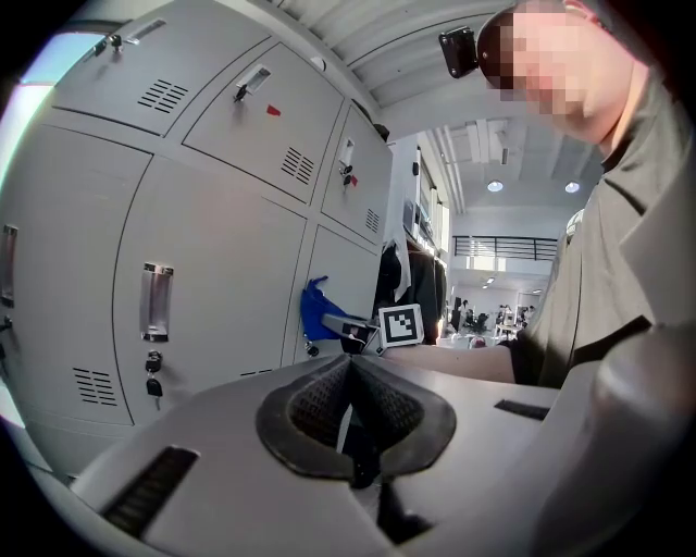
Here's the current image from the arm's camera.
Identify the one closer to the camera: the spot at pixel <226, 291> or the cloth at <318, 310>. spot at pixel <226, 291>
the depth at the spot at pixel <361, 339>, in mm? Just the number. 287
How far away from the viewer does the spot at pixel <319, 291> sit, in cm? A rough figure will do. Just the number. 35
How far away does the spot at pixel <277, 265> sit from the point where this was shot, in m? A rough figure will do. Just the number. 0.29
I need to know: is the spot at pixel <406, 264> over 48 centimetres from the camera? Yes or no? Yes.
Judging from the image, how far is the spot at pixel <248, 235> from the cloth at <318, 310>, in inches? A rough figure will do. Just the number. 8
